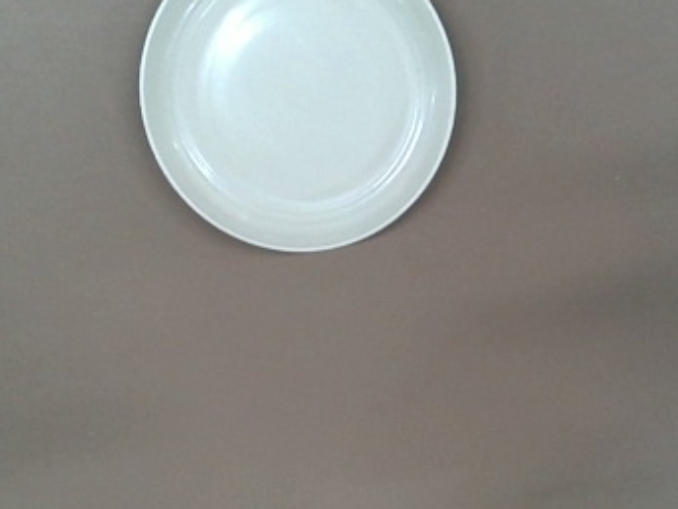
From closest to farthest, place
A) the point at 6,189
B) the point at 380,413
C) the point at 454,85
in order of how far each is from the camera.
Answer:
the point at 454,85, the point at 6,189, the point at 380,413

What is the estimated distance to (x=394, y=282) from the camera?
54.2cm

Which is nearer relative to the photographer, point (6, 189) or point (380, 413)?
point (6, 189)

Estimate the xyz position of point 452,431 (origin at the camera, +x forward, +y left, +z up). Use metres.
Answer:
(0.572, -0.087, -0.135)

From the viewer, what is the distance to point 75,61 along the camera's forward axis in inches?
19.92

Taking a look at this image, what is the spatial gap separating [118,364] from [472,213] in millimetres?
281

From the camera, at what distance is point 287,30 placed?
0.49 meters

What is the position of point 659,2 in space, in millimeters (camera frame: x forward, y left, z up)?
(489, -203, 159)

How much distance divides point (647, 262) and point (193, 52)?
340 mm

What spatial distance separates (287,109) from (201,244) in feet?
0.37

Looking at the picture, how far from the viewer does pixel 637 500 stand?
585 mm

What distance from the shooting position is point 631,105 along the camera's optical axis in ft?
1.66

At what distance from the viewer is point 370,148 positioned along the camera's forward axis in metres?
0.51

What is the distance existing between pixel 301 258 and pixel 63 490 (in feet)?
0.89

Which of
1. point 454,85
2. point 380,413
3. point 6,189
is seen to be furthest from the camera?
point 380,413

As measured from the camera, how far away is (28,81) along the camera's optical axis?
509 mm

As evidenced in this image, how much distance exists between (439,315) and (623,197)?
151mm

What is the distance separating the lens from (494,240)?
1.745 ft

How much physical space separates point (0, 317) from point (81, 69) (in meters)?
0.19

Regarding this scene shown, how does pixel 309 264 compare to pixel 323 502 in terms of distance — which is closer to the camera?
pixel 309 264

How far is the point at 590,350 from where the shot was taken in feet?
1.81

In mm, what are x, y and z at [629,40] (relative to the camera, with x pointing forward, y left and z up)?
(496, -187, 137)

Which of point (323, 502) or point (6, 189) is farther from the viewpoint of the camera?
point (323, 502)
